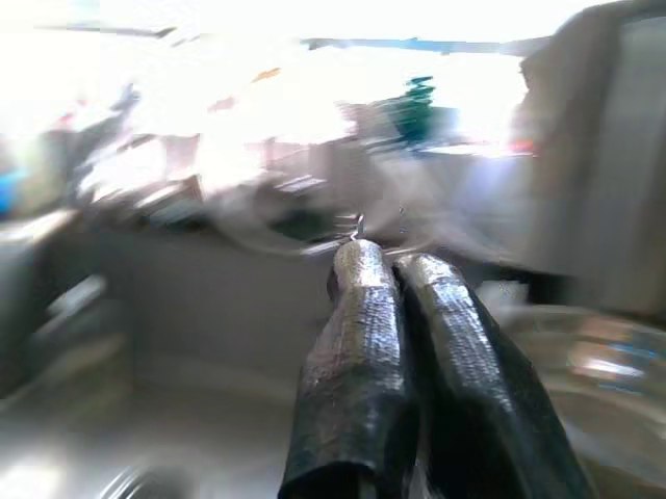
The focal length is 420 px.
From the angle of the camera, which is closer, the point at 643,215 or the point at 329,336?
the point at 329,336

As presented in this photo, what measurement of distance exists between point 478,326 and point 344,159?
0.489m

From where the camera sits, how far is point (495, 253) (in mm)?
466

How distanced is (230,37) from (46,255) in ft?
1.259

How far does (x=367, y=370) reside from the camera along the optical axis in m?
0.056

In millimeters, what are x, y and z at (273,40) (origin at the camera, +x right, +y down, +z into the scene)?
(-73, -247, 516)

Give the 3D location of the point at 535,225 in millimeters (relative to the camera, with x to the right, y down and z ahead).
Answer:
(198, -15, 408)

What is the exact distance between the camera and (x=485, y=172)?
49.6cm

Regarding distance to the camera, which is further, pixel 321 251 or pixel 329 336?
pixel 321 251

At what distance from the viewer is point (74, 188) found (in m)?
0.603

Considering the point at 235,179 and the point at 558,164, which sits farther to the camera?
the point at 235,179

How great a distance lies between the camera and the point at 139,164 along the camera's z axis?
24.28 inches

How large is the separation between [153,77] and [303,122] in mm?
234

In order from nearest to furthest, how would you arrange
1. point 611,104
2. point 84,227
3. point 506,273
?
point 611,104
point 506,273
point 84,227

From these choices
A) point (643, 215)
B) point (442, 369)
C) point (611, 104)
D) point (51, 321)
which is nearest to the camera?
point (442, 369)

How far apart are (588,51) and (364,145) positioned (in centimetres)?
25.2

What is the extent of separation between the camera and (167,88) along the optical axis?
1.904 feet

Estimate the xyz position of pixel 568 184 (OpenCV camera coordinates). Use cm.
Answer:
(21.3, -5.0, 37.6)

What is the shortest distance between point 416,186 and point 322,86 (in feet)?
0.555

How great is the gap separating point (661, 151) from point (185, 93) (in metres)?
0.534

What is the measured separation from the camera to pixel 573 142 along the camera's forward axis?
1.194 ft

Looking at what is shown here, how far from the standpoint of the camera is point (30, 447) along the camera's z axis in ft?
1.583

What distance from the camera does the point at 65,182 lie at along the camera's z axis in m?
0.610
